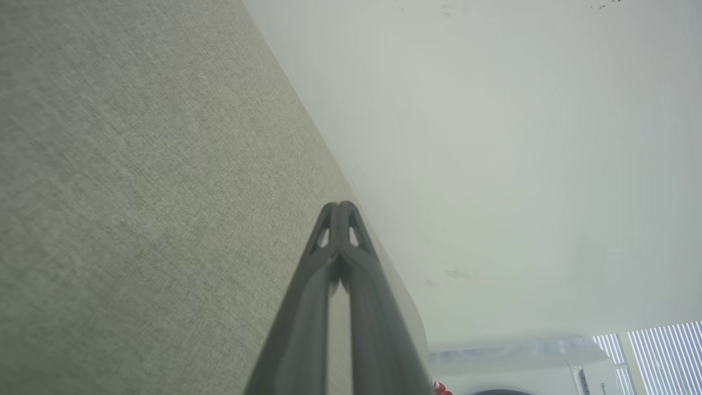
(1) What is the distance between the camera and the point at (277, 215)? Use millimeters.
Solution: 256 millimeters
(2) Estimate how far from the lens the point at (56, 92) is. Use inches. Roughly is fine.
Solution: 5 inches
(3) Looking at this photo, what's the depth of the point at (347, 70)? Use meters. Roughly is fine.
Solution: 0.56 meters
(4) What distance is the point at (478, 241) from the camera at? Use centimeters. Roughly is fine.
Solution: 81 centimeters
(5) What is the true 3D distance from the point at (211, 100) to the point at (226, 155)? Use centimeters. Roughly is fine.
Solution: 5 centimeters
